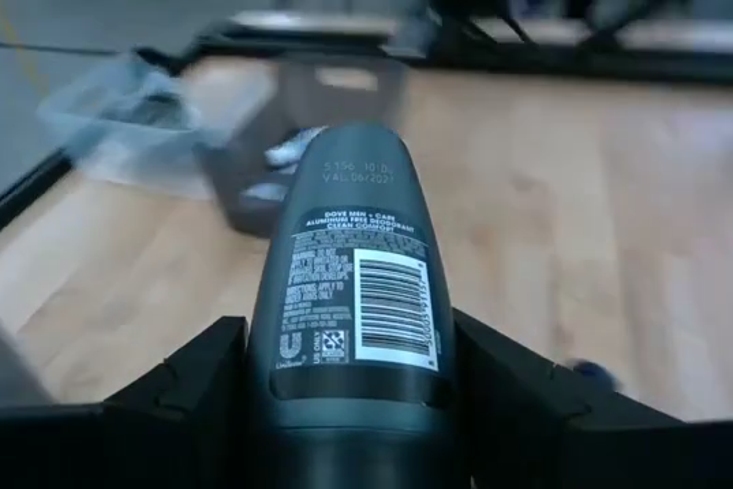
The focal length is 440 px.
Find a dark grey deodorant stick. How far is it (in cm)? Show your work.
Pixel: (356, 257)
Edge pixels: (256, 308), (450, 305)
Span in pixels = sqrt((450 - 256)**2 + (308 - 305)**2) = 194 px
Real span ~ 4.1 cm
Distance from the camera = focal length * real span / span in pixels = 440 * 4.1 / 194 = 9.3 cm
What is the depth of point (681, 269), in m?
0.330
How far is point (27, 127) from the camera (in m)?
2.400
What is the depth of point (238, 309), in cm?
34.6
